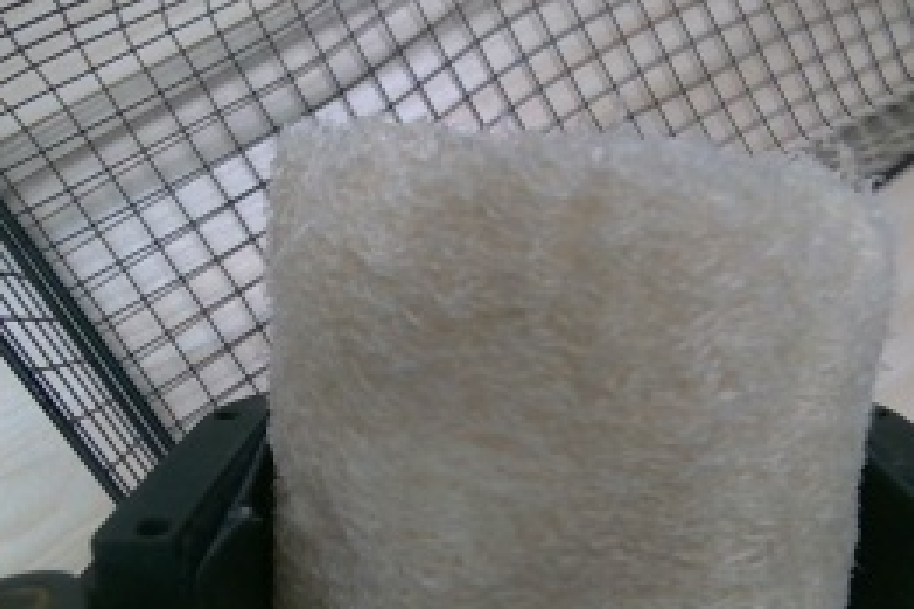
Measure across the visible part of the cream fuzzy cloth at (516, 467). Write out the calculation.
True size ≈ 5.5 cm
Edges: (276, 466), (854, 470)
Size in pixels = √((854 - 276)² + (470 - 466)²) = 578 px
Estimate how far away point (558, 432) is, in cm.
6.6
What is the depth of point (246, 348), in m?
0.25
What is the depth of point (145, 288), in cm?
23.7
